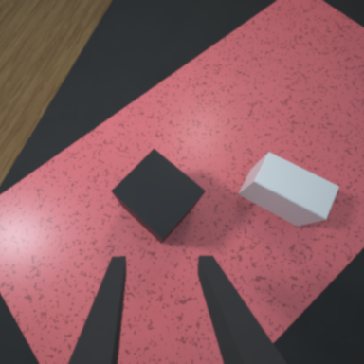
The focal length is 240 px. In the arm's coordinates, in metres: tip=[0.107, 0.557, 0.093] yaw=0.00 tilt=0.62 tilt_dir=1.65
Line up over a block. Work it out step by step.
Block: pixel (157, 194)
Where the gripper would land, going straight down: (160, 260)
Offset right in the picture ≈ -0.001 m
Offset up in the picture ≈ 0.055 m
Picture right, in the arm's axes = (cos(yaw), sin(yaw)) = (cos(0.00), sin(0.00)) = (1.000, 0.000)
Picture up, in the arm's axes = (-sin(yaw), cos(yaw)) = (0.000, 1.000)
Move = offset right * picture right + offset up * picture up = -0.001 * (1.000, 0.000) + 0.055 * (0.000, 1.000) = (-0.001, 0.055) m
New position = tip + move = (0.107, 0.557) + (-0.001, 0.055) = (0.106, 0.612) m
Length of the move = sqrt((-0.001)^2 + 0.055^2) = 0.055 m
Lined up to begin with (within 0.02 m)? 0.055 >= 0.02, so no
